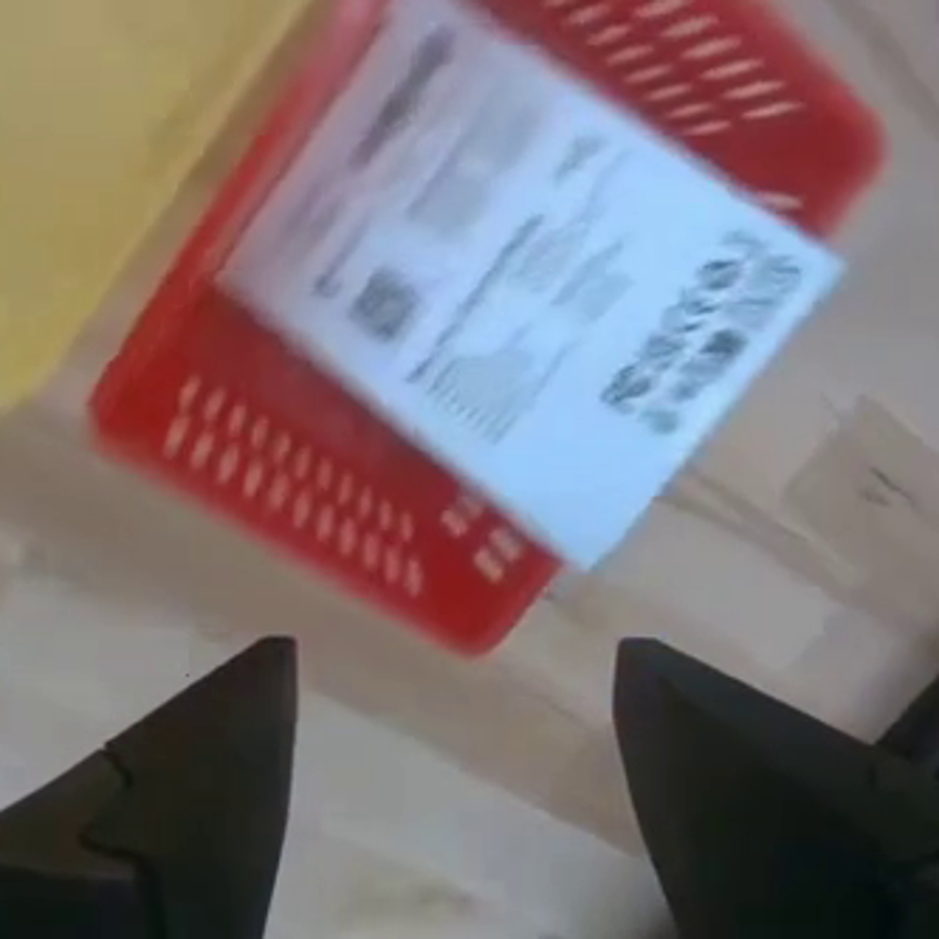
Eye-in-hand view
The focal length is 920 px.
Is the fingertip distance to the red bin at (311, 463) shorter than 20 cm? yes
